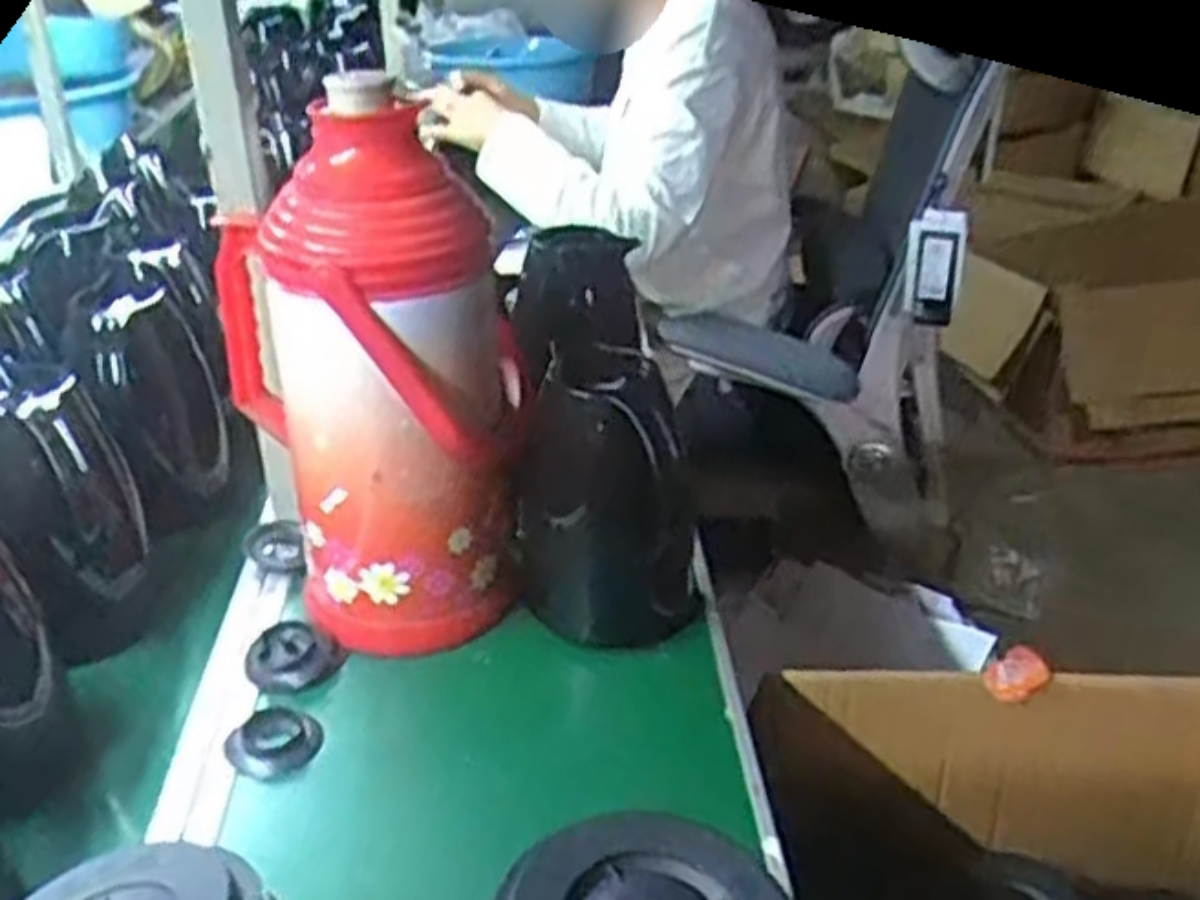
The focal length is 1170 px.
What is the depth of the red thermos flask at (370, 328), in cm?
79.1
